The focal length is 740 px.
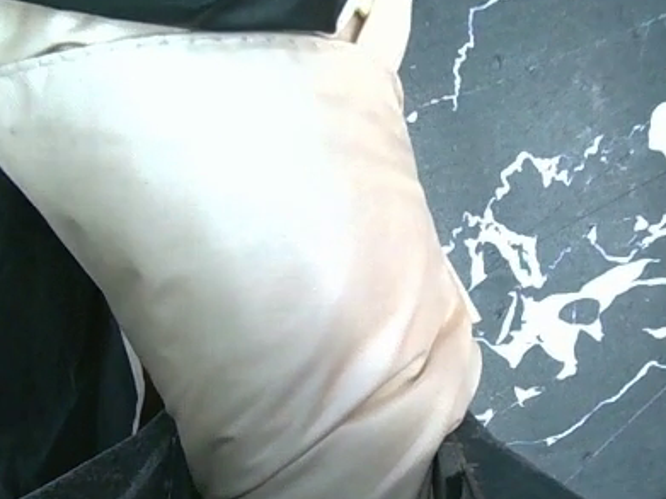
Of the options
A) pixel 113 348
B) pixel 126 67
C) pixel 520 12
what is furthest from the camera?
pixel 520 12

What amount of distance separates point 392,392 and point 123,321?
39 millimetres

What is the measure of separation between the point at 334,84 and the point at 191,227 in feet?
0.09

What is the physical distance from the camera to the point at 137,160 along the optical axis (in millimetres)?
94

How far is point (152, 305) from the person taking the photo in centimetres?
9.9

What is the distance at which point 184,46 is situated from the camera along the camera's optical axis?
93mm

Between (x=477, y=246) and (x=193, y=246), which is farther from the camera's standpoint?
(x=477, y=246)

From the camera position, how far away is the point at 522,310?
16.5 centimetres

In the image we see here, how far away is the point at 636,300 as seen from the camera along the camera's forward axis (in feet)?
0.55

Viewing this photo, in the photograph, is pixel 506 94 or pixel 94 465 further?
pixel 506 94

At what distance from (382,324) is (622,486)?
103 millimetres

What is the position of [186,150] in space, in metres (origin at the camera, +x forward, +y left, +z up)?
(0.094, 0.018, 0.012)

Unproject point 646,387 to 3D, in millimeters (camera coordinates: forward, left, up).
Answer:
(169, -74, -32)

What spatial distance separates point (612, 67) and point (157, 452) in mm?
125

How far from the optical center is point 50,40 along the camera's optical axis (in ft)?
0.32

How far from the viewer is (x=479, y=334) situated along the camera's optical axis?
6.47 inches

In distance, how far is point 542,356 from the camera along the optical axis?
0.545ft

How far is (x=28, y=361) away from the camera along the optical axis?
0.398ft

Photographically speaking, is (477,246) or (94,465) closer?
(94,465)

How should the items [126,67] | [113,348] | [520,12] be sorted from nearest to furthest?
[126,67] → [113,348] → [520,12]

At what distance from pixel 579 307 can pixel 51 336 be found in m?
0.11

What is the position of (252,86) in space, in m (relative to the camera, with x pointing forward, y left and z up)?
(0.095, 0.010, 0.020)

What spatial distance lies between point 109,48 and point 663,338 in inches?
5.37
